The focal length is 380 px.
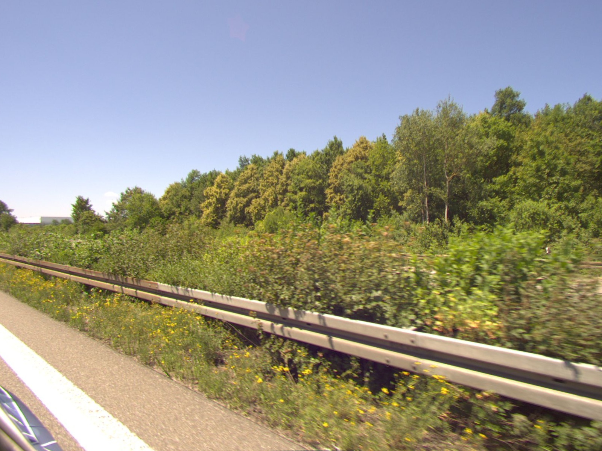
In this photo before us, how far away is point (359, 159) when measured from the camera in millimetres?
43656

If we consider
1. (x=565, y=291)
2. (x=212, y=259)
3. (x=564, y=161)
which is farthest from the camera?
(x=564, y=161)

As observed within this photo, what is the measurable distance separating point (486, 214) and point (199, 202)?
158 ft

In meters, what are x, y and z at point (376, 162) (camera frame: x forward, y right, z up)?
(41.13, 8.37, 6.75)

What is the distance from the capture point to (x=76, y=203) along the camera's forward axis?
7735cm

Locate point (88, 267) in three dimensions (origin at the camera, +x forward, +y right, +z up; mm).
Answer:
(7946, -4379, -845)

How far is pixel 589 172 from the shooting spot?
29986 millimetres

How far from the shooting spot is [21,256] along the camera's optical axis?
38.7 ft

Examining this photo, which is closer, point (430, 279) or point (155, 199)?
point (430, 279)

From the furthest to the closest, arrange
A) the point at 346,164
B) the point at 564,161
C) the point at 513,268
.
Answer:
the point at 346,164, the point at 564,161, the point at 513,268

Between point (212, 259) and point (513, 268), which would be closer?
point (513, 268)

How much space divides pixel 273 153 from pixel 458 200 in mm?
31572

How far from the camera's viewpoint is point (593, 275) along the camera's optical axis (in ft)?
7.51

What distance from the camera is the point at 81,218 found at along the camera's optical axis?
74.0 m

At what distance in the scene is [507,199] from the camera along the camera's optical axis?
3225 cm

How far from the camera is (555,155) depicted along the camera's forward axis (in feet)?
80.9

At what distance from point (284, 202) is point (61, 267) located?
43.0m

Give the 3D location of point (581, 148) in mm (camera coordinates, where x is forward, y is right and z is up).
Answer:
(30015, 23149, 6154)

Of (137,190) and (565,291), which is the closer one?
(565,291)

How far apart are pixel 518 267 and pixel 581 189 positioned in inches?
1073

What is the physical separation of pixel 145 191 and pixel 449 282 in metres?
77.7

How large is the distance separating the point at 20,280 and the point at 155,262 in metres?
5.00

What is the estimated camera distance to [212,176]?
241 feet
